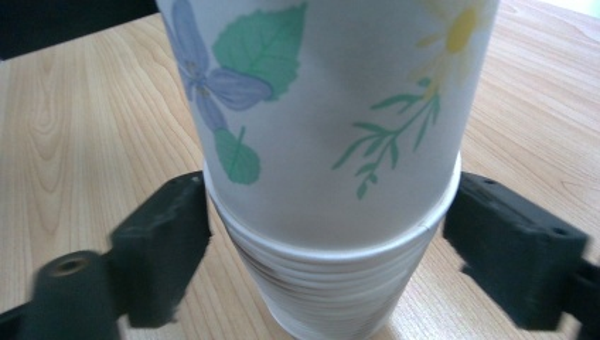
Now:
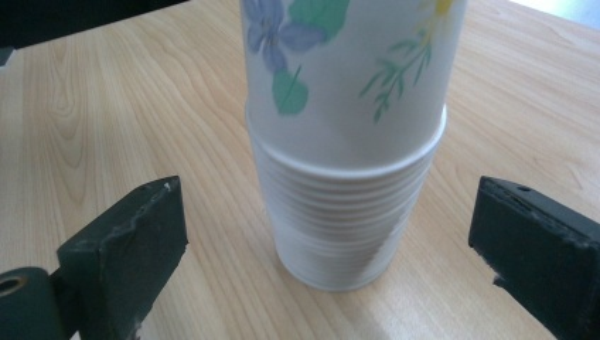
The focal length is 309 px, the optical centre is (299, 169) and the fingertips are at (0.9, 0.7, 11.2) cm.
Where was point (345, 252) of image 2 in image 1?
[337, 320]
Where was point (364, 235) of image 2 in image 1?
[356, 306]
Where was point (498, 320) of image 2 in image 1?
out of view
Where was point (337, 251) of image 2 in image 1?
[326, 319]
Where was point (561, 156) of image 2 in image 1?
[592, 178]
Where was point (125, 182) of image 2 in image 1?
[102, 209]
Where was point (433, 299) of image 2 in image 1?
out of view
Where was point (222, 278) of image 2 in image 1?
[201, 327]
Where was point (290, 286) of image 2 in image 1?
[275, 337]
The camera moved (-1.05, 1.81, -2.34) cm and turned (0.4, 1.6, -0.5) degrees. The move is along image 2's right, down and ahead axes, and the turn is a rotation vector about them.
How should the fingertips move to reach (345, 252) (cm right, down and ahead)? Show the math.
Match in image 1: (337, 320)
Lens distortion: small
Corrected for the turn = (337, 320) rotated by (-0.4, -1.6, 0.5) degrees = (327, 323)
Shift in y = 323 - 252 = 71 px
Pixels from centre = 323 - 169 = 154 px
Depth = (focal length * move down - pixels from centre * move ahead) / shift = (309 * 1.81 - 154 * (-2.34)) / 71 = (559.29 - (-360.36)) / 71 = 919.65 / 71 = 13.0 cm
Right of the camera = (x - centre x) * depth / focal length = (345 - 299) * 13.0 / 309 = 1.9 cm
Down from the camera = (y - centre y) * depth / focal length = (252 - 169) * 13.0 / 309 = 3.5 cm
From the fingertips = (right, down, depth) - fingertips = (1.9, 3.5, 13.0) - (0.9, 0.7, 11.2) = (1.0, 2.8, 1.8) cm
Between the fingers? no
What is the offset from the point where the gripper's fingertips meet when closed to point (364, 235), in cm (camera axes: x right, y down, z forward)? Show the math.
Match in image 1: (356, 306)
Lens distortion: small
Corrected for the turn = (356, 306) rotated by (-0.4, -1.6, 0.5) degrees = (346, 308)
Shift in y = 308 - 235 = 73 px
Pixels from centre = 308 - 169 = 139 px
Depth = (focal length * move down - pixels from centre * move ahead) / shift = (309 * 1.81 - 139 * (-2.34)) / 73 = (559.29 - (-325.26)) / 73 = 884.55 / 73 = 12.1 cm
Right of the camera = (x - centre x) * depth / focal length = (364 - 299) * 12.1 / 309 = 2.5 cm
Down from the camera = (y - centre y) * depth / focal length = (235 - 169) * 12.1 / 309 = 2.6 cm
From the fingertips = (right, down, depth) - fingertips = (2.5, 2.6, 12.1) - (0.9, 0.7, 11.2) = (1.6, 1.9, 0.9) cm
Between the fingers? no
